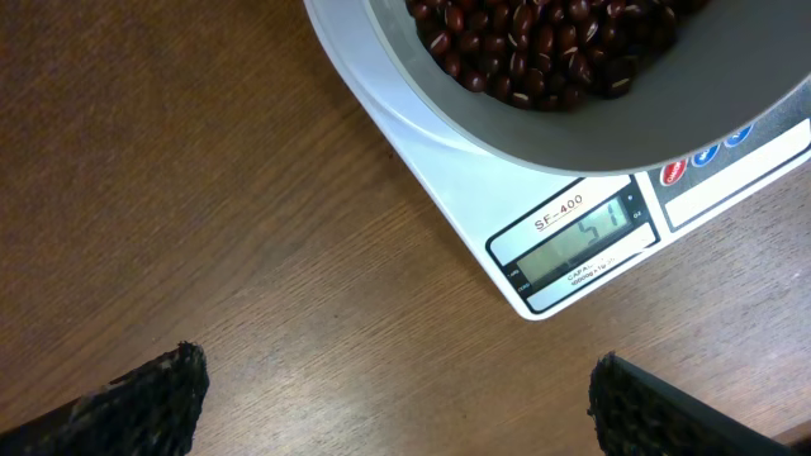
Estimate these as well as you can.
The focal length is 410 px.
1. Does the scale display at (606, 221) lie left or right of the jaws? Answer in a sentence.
To bring the tool in line with the scale display at (606, 221), nudge it right.
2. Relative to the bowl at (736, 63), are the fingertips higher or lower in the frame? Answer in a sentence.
In the frame, the fingertips appear lower than the bowl at (736, 63).
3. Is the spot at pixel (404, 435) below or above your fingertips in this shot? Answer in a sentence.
In the shot, the spot at pixel (404, 435) is below the fingertips.
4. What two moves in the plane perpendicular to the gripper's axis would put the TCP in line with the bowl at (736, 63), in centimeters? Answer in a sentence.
It's 8.7 centimeters to the right and 6.4 centimeters up in the gripper's frame.
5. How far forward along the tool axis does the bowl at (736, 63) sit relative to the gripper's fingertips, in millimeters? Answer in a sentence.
The approach-axis offset between the TCP and the bowl at (736, 63) is 44 millimeters.
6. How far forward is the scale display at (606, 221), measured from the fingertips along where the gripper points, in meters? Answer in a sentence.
In the gripper's forward direction, the gap from the tips to the scale display at (606, 221) measures 0.094 meters.
